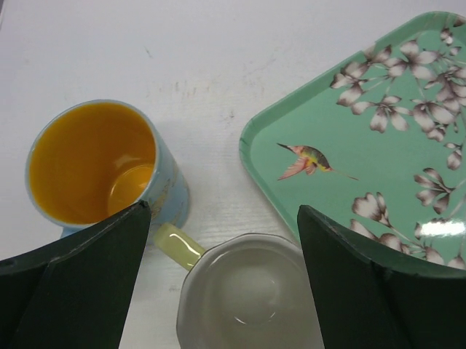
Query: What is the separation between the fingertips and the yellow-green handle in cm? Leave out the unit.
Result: 4.2
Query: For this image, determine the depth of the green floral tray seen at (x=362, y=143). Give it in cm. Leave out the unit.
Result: 28.9
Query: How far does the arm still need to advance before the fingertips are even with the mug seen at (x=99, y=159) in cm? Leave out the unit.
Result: 7.8
